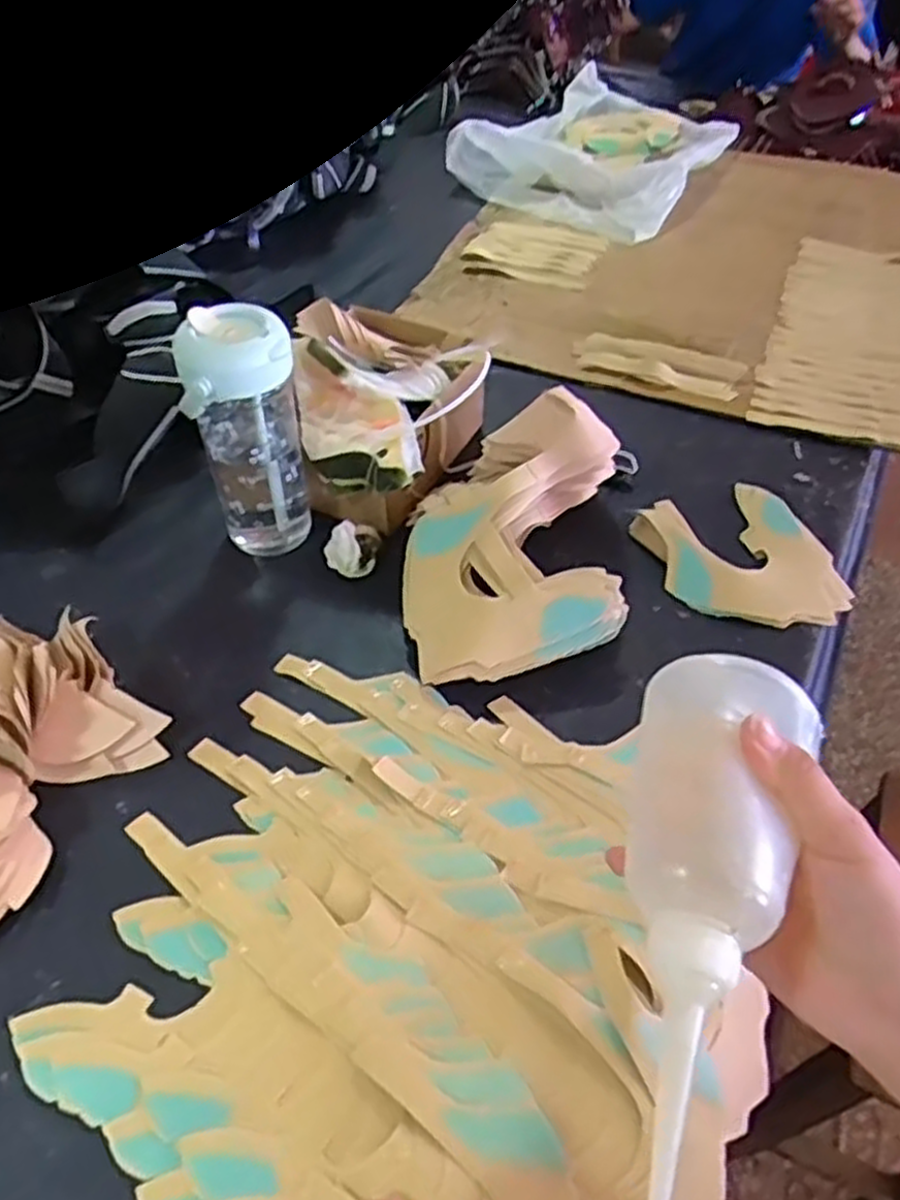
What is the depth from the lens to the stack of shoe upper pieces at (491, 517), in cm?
69.8
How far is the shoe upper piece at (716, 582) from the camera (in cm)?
75.8
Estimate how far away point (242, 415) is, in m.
0.657
